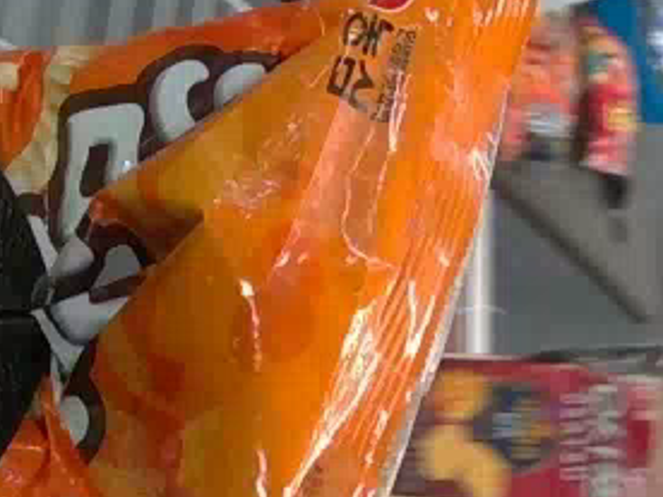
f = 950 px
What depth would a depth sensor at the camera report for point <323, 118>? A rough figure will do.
169 mm
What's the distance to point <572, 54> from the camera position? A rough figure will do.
1371 mm
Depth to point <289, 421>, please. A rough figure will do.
156 mm
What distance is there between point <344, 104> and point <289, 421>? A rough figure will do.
57 mm
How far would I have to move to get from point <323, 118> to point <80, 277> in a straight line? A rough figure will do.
53 mm
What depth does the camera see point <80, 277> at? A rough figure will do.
175 mm
